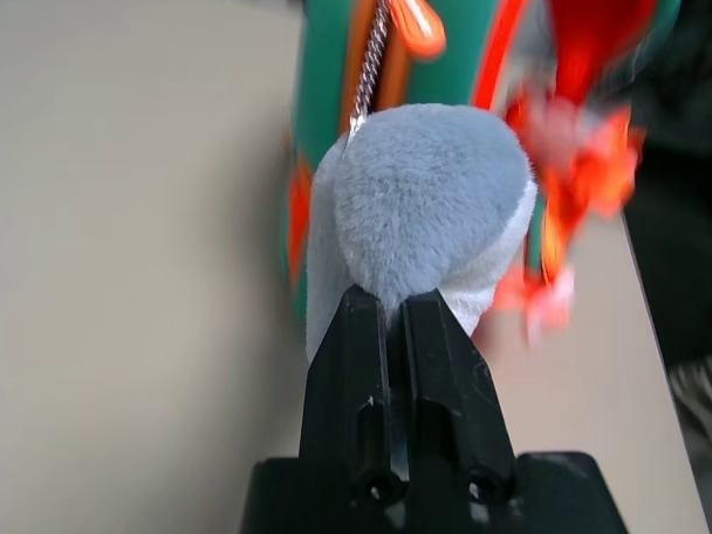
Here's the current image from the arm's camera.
What is the true 3D distance from the fish at pixel (430,213) to the point at (470,139) (inches)? No need to be exact. 1
What is the true 3D distance from the point at (614,127) to the point at (474,100) (inches)? No need to be exact. 4
What is the true 3D distance from the point at (372,105) to the point at (337,57) (inches)? No need to be exact. 1
What is the true 3D distance from the point at (294,508) to the point at (383,177) (inches)? No need to be exact. 3
Who's closer to the camera, the point at (614,127) or the fish at pixel (430,213)? fish at pixel (430,213)
Distance of the point at (337,57) from the lens (inches)? No need to be exact. 7
So which is further, the point at (474,100) or the point at (294,508)? point at (474,100)
Is the point at (383,177) at less than 2.1 in from the camera? No.
